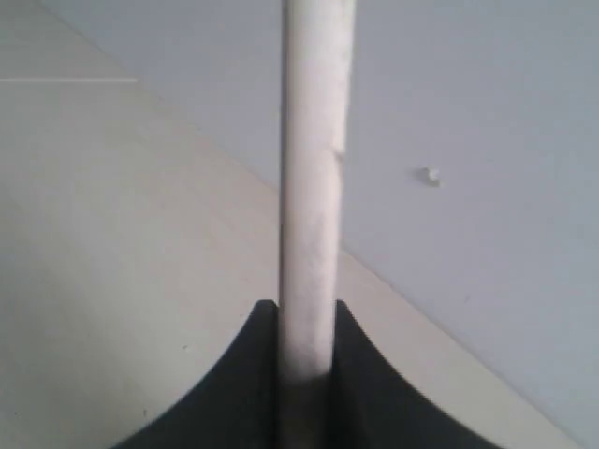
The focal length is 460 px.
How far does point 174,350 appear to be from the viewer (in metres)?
0.34

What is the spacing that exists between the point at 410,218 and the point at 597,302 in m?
0.17

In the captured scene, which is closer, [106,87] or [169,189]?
[169,189]

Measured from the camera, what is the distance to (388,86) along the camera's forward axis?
44.6cm

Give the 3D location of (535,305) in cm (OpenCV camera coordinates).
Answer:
(20.2, 8.3, 39.5)

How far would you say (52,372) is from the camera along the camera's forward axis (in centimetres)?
29.9

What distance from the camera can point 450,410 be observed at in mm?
376

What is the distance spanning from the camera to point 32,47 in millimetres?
710

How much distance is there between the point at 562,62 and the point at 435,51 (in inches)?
4.00

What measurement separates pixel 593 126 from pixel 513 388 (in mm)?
240

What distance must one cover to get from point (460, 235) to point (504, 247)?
39mm

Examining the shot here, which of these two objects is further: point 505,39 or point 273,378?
point 505,39

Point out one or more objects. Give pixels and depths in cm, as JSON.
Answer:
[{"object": "pale handle", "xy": [316, 141], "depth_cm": 7.3}]

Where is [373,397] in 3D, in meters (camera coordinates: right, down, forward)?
(0.012, 0.031, 0.075)

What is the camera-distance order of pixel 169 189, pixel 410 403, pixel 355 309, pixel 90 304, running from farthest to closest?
pixel 169 189, pixel 355 309, pixel 90 304, pixel 410 403

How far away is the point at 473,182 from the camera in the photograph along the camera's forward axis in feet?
1.34

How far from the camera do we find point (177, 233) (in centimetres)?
45.0

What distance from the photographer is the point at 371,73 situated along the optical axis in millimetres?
456
